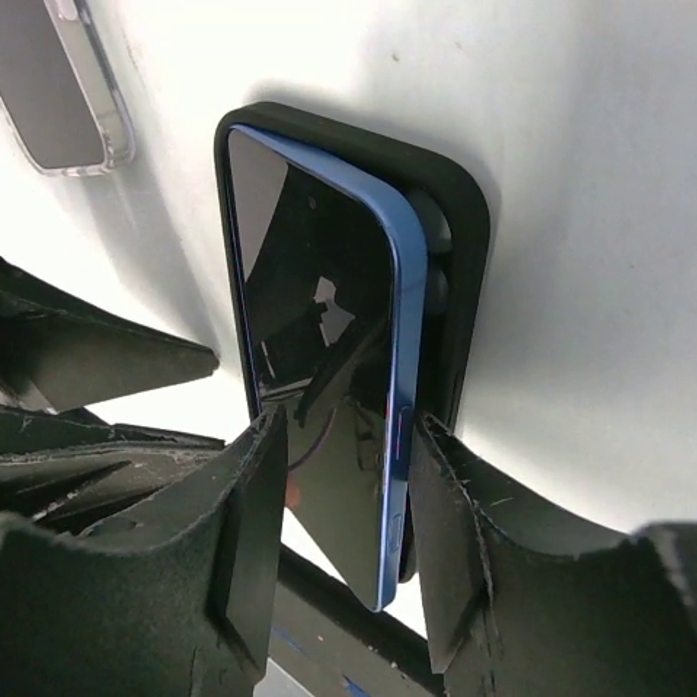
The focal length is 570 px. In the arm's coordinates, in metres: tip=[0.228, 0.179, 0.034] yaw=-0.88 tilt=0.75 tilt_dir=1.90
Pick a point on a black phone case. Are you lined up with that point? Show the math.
Black phone case: pixel (456, 248)
Spot straight below the gripper: (348, 417)
Error right in the image ≈ 0.020 m
Error up in the image ≈ 0.051 m
Image right, in the arm's axes = (cos(yaw), sin(yaw)) = (cos(-0.88), sin(-0.88)) = (0.637, -0.771)
Image up, in the arm's axes = (-sin(yaw), cos(yaw)) = (0.771, 0.637)
Move = error right × image right + error up × image up = 0.020 × (0.637, -0.771) + 0.051 × (0.771, 0.637) = (0.052, 0.017) m
Target = tip + move = (0.228, 0.179) + (0.052, 0.017) = (0.280, 0.196) m
Distance to move = √(0.052² + 0.017²) = 0.055 m
Lined up (within 0.02 m)? 0.055 ≥ 0.02, so no
